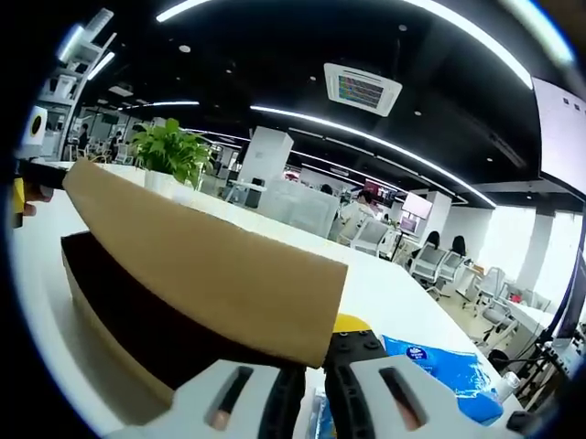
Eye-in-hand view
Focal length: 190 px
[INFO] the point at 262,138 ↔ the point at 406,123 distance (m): 3.65
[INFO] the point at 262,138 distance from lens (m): 4.77
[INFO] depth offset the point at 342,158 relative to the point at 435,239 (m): 2.17
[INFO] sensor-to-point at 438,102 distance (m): 1.78
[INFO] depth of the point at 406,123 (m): 2.67
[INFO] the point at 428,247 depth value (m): 2.38
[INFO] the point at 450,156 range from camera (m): 2.94
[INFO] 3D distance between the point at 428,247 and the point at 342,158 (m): 3.06
